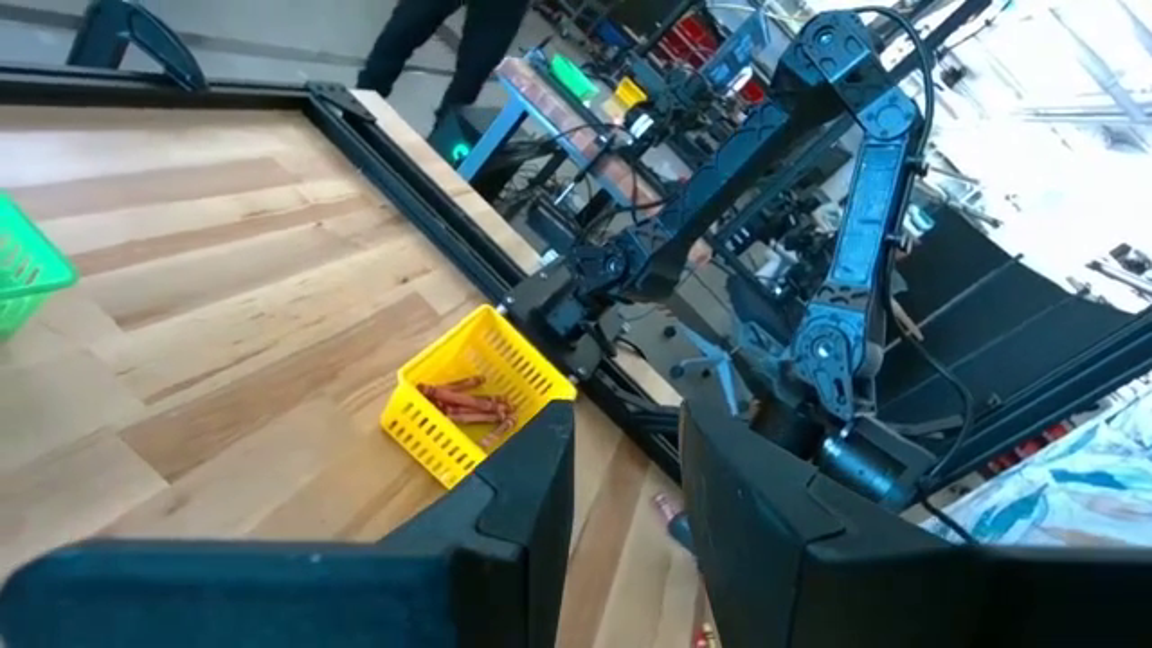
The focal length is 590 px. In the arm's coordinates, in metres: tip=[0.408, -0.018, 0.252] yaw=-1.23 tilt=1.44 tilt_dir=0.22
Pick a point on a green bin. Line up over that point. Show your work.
Green bin: at (38, 270)
Where the gripper would land: below the image
Gap right in the image ≈ -0.175 m
Gap up in the image ≈ 0.165 m
Image right, in the arm's axes = (cos(yaw), sin(yaw)) = (cos(-1.23), sin(-1.23)) = (0.334, -0.942)
Image up, in the arm's axes = (-sin(yaw), cos(yaw)) = (0.942, 0.334)
Move = gap right × image right + gap up × image up = -0.175 × (0.334, -0.942) + 0.165 × (0.942, 0.334) = (0.097, 0.220) m
Target = tip + move = (0.408, -0.018) + (0.097, 0.220) = (0.505, 0.202) m
Distance to move = √(0.097² + 0.220²) = 0.240 m
Already lined up (within 0.02 m)? 0.240 ≥ 0.02, so no
